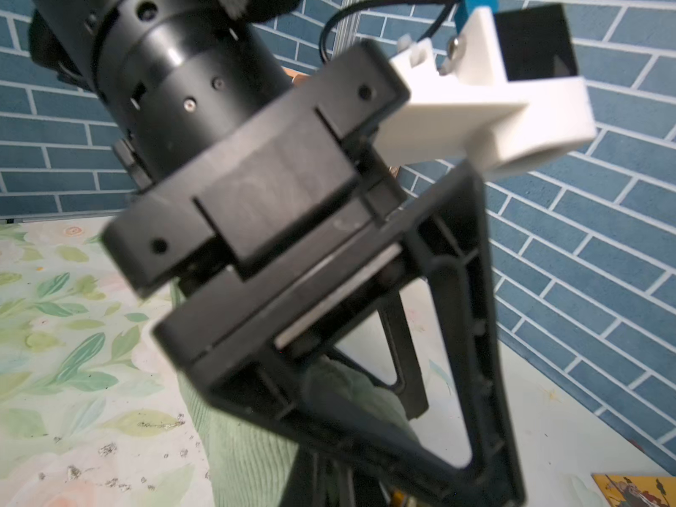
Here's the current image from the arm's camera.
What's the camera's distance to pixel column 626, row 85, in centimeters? Estimated at 40.1cm.
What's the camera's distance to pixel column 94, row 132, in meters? The camera is 0.495m from pixel column 94, row 132.
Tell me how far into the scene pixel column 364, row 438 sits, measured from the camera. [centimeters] 6.0cm or so.
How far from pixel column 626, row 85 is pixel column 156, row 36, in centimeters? About 55.7cm.
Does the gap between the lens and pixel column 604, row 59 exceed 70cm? no
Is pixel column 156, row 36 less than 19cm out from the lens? yes
